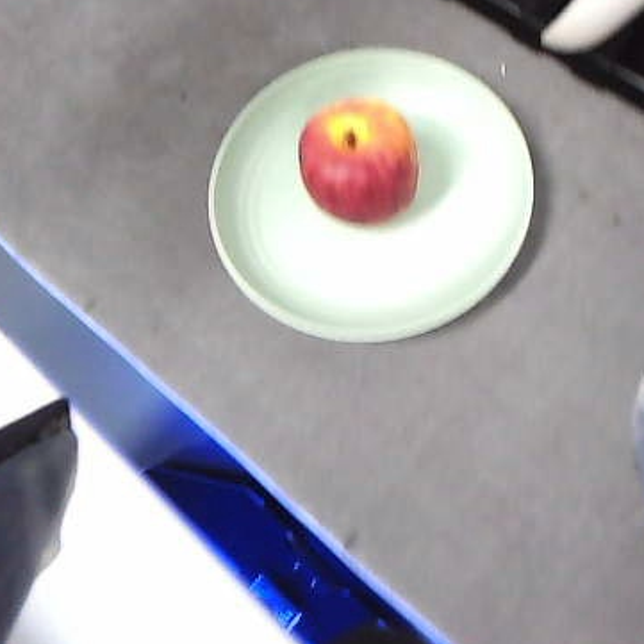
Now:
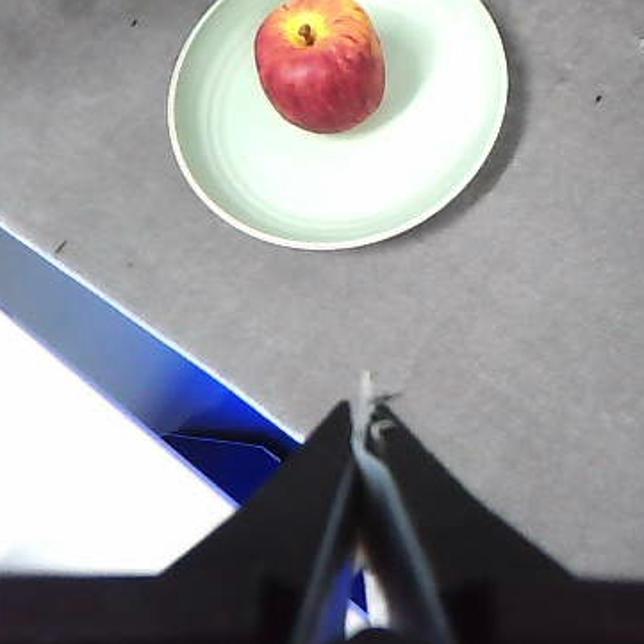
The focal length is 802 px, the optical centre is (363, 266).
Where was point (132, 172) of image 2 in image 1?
[167, 238]
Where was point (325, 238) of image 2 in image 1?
[346, 325]
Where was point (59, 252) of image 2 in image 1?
[88, 308]
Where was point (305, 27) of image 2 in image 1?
[350, 132]
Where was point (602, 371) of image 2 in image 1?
[598, 485]
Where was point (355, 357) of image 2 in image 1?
[362, 443]
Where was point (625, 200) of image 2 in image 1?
[633, 320]
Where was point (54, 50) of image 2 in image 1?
[104, 113]
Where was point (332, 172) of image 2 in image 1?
[358, 261]
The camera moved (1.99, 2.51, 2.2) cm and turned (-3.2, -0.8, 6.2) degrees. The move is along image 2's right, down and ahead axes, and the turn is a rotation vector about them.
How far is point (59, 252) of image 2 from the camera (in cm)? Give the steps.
Match in image 1: (88, 308)
Lens distortion: small
Without the rotation = (88, 308) rotated by (3.2, 0.8, -6.2) degrees = (105, 292)
Shift in x = 105 - 59 = 46 px
Pixels from centre = 105 - 363 = -258 px
Depth = (focal length * move right - pixels from centre * move ahead) / shift = (802 * 1.99 - (-258) * 2.2) / 46 = (1595.98 - (-567.6)) / 46 = 2163.58 / 46 = 47.0 cm
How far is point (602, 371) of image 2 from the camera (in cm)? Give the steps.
Match in image 1: (598, 485)
Lens distortion: small
Without the rotation = (598, 485) rotated by (3.2, 0.8, -6.2) degrees = (627, 412)
Shift in y = 412 - 371 = 41 px
Pixels from centre = 412 - 266 = 146 px
Depth = (focal length * move down - pixels from centre * move ahead) / shift = (802 * 2.51 - 146 * 2.2) / 41 = (2013.02 - 321.2) / 41 = 1691.82 / 41 = 41.3 cm
